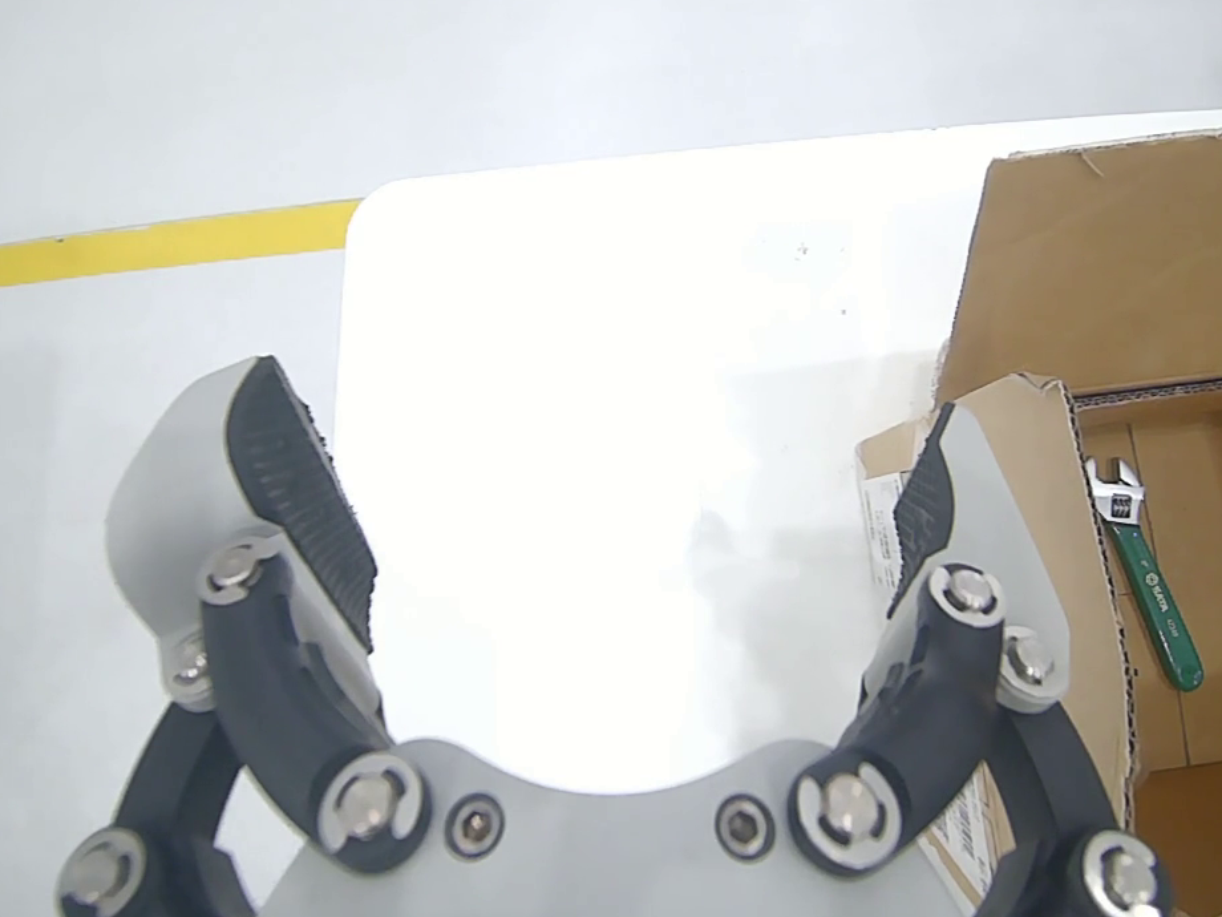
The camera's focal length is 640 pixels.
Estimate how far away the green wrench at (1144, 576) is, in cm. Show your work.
Real size: about 14.8 cm
Endpoints: (1107, 463), (1182, 691)
Apparent size = sqrt((1182 - 1107)^2 + (691 - 463)^2) = 240 px
Distance from the camera = focal length * real size / apparent size = 640 * 14.8 / 240 = 39.5 cm
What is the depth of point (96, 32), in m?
1.427
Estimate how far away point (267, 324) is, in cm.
123.8
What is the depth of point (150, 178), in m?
1.335
